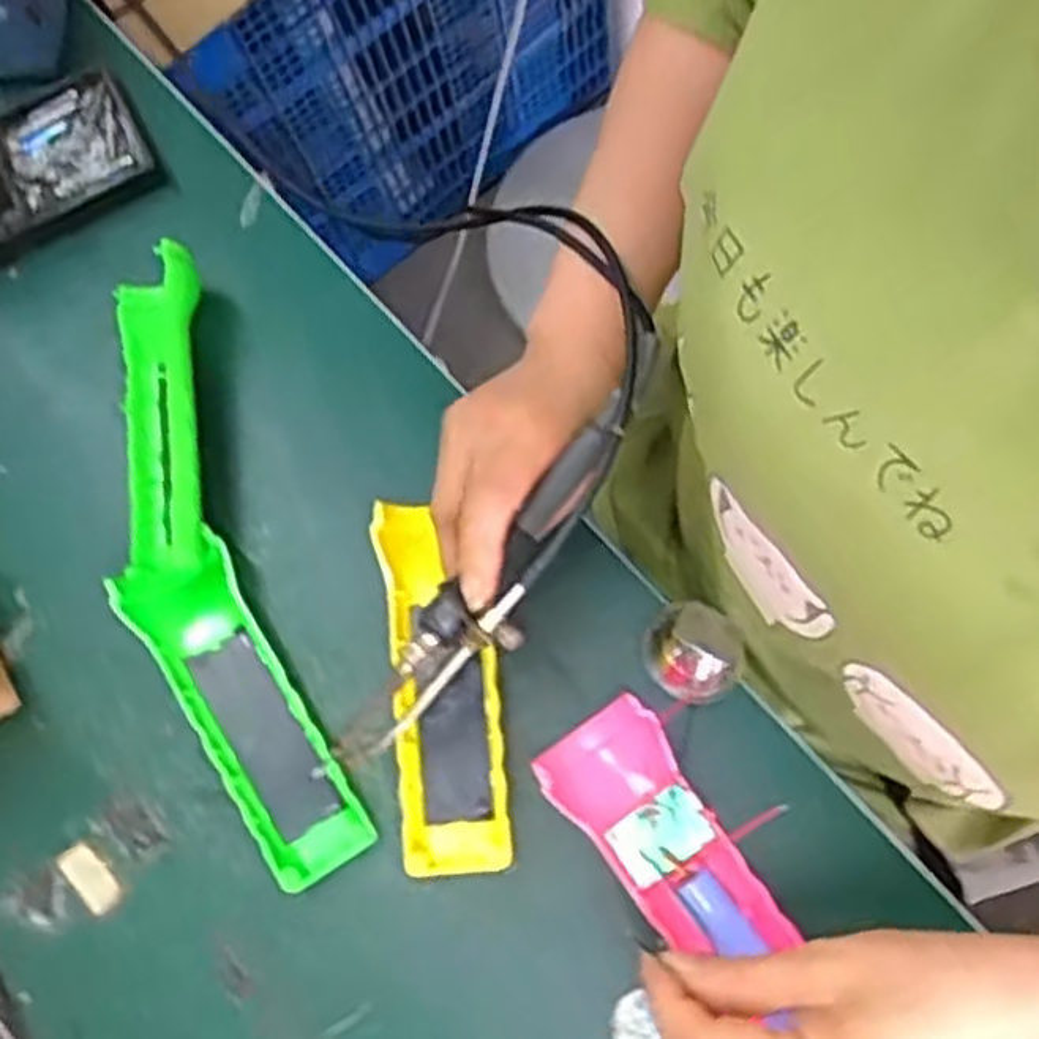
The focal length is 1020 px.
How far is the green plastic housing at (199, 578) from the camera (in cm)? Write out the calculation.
Edges: (115, 290), (307, 889)
Actual size ≈ 27.9 cm
Size in the image = √((307 - 115)² + (889 - 290)²) = 629 px
Depth = focal length × actual size / size in the image = 1020 × 27.9 / 629 = 45.2 cm
